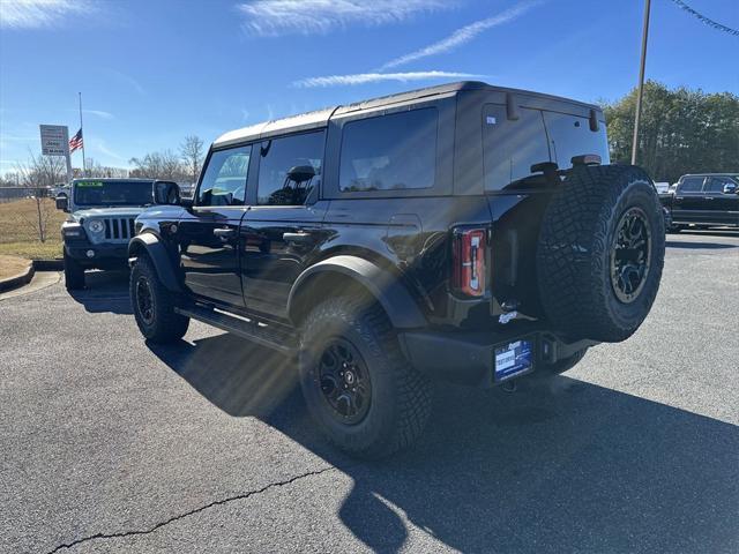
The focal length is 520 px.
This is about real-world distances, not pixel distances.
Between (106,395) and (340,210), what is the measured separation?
2350 mm

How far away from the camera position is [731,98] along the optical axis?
127 ft

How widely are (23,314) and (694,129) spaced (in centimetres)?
4524

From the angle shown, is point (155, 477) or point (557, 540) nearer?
point (557, 540)

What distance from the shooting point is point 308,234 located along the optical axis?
3.30 m

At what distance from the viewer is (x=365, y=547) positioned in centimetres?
223

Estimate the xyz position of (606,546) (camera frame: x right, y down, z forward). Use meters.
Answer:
(1.00, 1.14, 2.21)

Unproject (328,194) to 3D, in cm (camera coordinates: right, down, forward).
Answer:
(-26, -52, 331)

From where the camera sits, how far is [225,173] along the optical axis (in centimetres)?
450

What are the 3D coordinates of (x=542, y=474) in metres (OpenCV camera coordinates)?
(0.92, 1.06, 2.79)

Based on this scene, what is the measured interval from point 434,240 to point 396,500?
4.25ft

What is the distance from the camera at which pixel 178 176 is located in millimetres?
51625

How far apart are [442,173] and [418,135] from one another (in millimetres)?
303

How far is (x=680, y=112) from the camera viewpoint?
39500 mm

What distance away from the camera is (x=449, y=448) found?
310 cm

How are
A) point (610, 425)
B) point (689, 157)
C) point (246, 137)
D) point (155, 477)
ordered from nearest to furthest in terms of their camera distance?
1. point (155, 477)
2. point (610, 425)
3. point (246, 137)
4. point (689, 157)

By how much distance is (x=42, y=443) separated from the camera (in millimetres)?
3176

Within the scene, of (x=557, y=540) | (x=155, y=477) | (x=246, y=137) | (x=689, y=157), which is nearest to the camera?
(x=557, y=540)

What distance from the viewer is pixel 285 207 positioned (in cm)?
360

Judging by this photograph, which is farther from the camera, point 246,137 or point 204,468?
point 246,137

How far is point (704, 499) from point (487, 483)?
1.02m

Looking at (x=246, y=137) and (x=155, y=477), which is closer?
(x=155, y=477)

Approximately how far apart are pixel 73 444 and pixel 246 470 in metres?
1.16
